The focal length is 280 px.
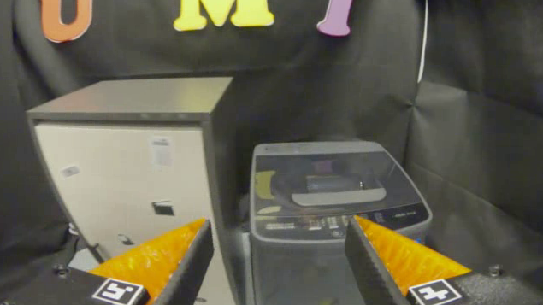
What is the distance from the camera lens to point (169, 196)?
18.69 inches

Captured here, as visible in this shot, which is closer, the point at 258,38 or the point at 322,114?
the point at 258,38

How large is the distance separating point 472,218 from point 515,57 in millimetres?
662

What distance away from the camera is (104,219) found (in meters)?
0.516

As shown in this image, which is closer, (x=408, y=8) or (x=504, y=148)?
(x=504, y=148)

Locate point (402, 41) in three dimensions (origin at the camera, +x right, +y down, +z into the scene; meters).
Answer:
(0.514, -0.490, 0.930)

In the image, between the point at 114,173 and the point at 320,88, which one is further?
the point at 320,88

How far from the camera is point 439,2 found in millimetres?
774

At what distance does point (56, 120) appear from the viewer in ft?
1.277

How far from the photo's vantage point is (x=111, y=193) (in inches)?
18.67

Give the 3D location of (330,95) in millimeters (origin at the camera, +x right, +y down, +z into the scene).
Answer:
(235, -260, 1079)

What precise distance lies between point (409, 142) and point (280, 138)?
0.568 m

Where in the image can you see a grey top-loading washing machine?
(328, 232)

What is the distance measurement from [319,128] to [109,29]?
38.25 inches

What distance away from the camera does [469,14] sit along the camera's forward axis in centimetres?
66.1

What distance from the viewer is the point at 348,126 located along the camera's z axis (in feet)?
3.775

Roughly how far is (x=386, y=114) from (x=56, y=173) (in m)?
1.140

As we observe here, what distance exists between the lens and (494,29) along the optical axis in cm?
58.3
